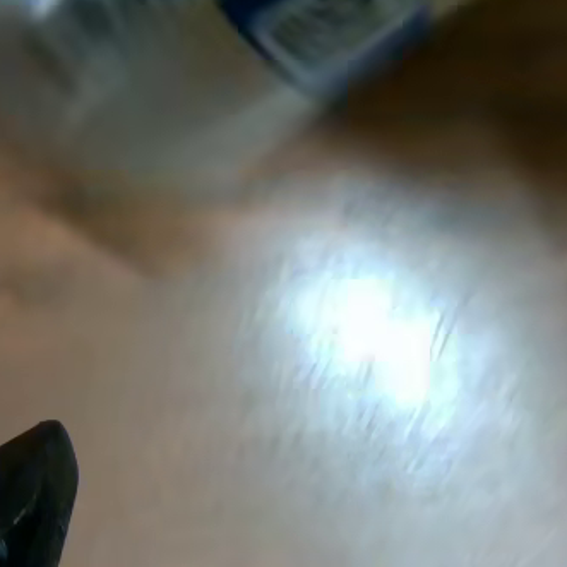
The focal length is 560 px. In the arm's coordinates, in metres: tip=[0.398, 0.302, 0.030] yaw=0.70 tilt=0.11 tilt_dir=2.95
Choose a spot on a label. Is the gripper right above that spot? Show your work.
Label: pixel (326, 7)
Spot straight below the gripper: (354, 353)
Error right in the image ~ -0.005 m
Error up in the image ~ 0.073 m
Image right, in the arm's axes = (cos(yaw), sin(yaw)) = (cos(0.70), sin(0.70)) = (0.765, 0.644)
Image up, in the arm's axes = (-sin(yaw), cos(yaw)) = (-0.644, 0.765)
Move = error right * image right + error up * image up = -0.005 * (0.765, 0.644) + 0.073 * (-0.644, 0.765) = (-0.051, 0.053) m
Goal = tip + move = (0.398, 0.302) + (-0.051, 0.053) = (0.347, 0.355) m
Distance to move = sqrt((-0.051)**2 + 0.053**2) = 0.074 m
Lined up (within 0.02 m)? 0.074 >= 0.02, so no
